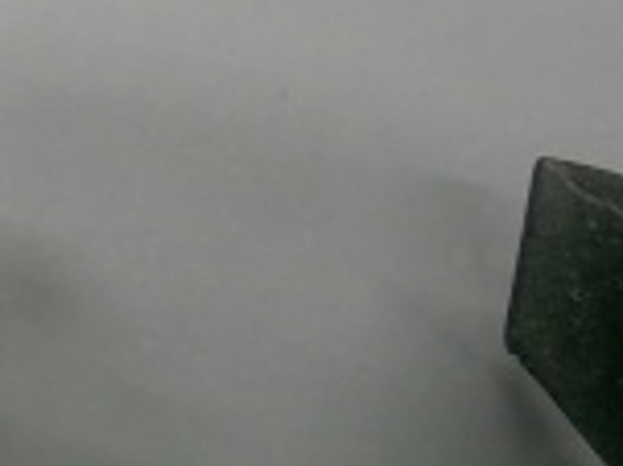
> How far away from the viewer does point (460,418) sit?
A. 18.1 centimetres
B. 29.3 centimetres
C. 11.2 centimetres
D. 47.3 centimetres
C
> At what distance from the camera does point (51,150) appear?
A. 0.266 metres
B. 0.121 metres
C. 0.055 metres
B
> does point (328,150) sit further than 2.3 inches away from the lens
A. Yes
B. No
A
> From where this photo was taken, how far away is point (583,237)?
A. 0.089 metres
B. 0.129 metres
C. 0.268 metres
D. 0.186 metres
A
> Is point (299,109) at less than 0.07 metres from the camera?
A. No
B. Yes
A
